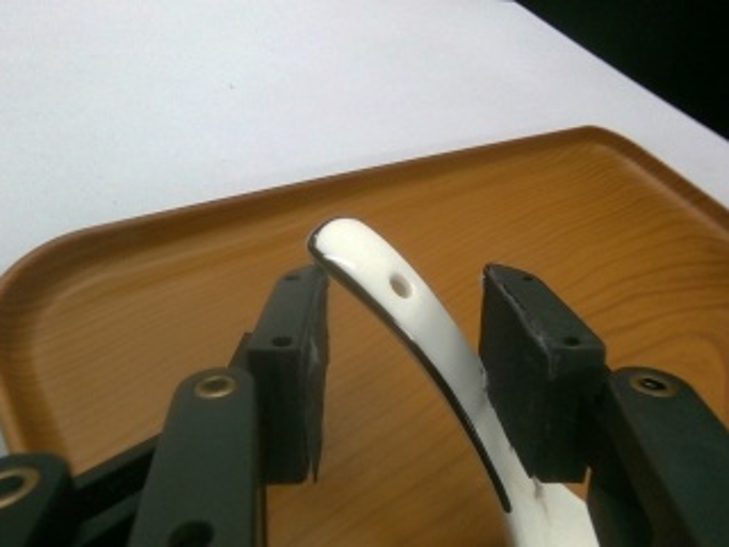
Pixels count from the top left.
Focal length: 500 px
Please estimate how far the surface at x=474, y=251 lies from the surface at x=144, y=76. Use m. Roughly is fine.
About 0.17 metres apart.

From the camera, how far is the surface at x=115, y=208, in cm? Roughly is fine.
The depth is 17 centimetres.

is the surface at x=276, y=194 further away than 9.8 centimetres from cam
yes

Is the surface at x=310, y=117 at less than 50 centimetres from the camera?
yes

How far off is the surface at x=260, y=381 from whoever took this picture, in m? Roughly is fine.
It's roughly 0.07 metres from the lens.

